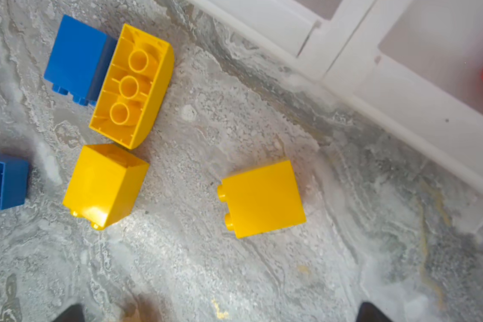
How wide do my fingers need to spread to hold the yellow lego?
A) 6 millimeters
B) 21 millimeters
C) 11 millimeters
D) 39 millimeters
D)

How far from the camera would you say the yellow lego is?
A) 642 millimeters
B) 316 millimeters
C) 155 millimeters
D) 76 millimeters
C)

